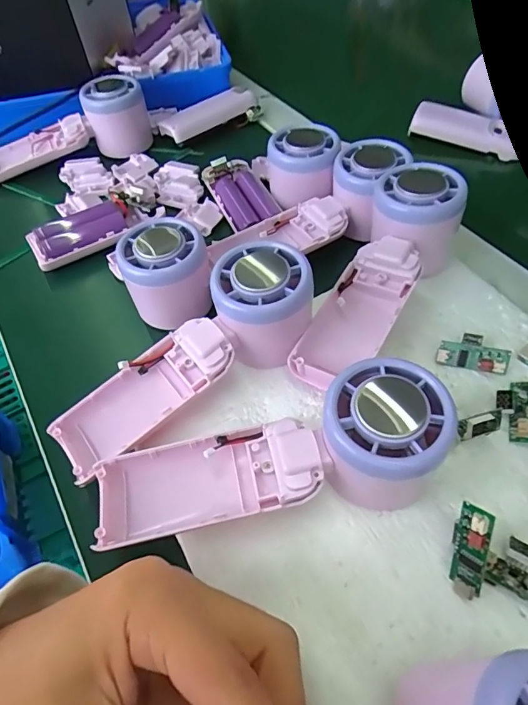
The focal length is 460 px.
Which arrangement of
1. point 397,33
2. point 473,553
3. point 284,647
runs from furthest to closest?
point 397,33 > point 473,553 > point 284,647

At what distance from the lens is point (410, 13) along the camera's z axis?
0.831 m

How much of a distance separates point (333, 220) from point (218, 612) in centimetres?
25.6

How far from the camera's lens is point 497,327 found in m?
0.286

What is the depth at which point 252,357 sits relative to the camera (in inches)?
10.60

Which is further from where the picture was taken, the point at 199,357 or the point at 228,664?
the point at 199,357

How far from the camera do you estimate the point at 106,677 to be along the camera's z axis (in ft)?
0.476

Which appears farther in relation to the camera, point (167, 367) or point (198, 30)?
point (198, 30)

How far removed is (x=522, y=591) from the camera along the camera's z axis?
0.195 meters

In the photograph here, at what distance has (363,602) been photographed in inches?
7.96

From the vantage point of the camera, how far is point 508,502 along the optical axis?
0.222 metres

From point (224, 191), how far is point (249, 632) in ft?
1.059

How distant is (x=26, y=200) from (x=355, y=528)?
1.305ft

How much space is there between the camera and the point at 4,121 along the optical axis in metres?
0.424

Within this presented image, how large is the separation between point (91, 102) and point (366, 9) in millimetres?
690

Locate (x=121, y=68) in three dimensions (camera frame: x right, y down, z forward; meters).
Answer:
(-0.141, -0.281, 0.453)

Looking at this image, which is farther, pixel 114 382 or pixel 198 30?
pixel 198 30

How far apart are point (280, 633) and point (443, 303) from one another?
8.58 inches

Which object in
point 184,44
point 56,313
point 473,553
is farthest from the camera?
point 184,44

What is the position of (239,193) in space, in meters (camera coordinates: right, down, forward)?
(-0.021, -0.137, 0.392)

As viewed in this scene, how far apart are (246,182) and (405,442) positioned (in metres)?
0.280

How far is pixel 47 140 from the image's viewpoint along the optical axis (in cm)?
43.2

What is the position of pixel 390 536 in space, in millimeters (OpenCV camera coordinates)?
(60, 88, 217)
